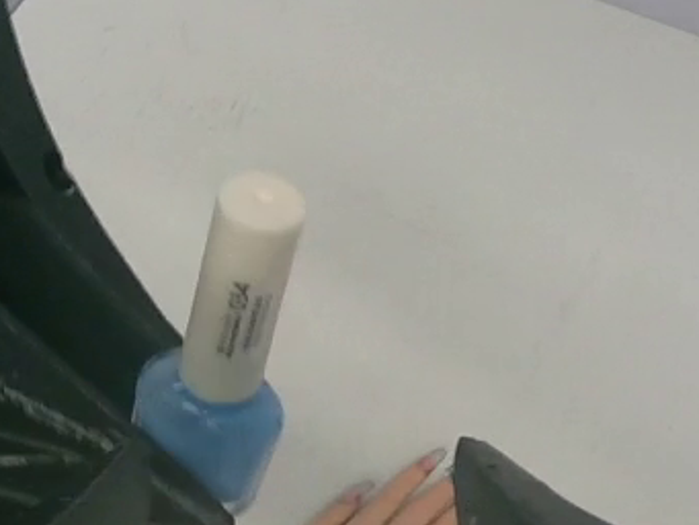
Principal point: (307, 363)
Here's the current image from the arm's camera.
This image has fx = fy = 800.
x, y, z in millimeters of the small bottle relative to the camera (x forward, y right, z down)? [156, -19, 8]
